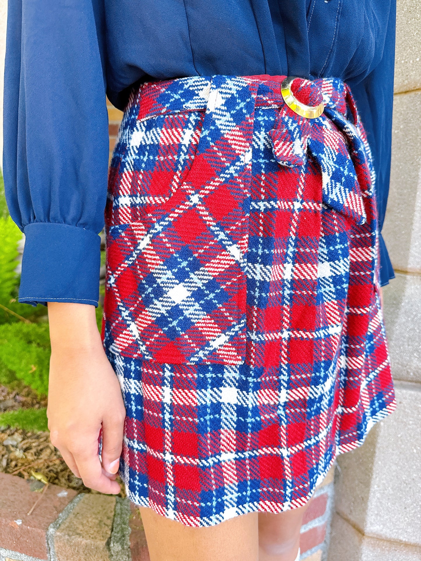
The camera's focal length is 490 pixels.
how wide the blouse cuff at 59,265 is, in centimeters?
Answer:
About 8.8 centimeters across.
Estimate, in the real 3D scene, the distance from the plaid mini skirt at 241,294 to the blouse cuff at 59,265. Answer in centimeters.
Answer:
Around 17.2 centimeters, point to point.
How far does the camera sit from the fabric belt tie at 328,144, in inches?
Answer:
Somewhere near 19.9 inches.
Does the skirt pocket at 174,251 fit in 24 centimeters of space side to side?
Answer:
yes
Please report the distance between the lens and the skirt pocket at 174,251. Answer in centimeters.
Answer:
I'd estimate 45.9 centimeters.
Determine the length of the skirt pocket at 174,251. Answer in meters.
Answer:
I'd say 0.235 meters.
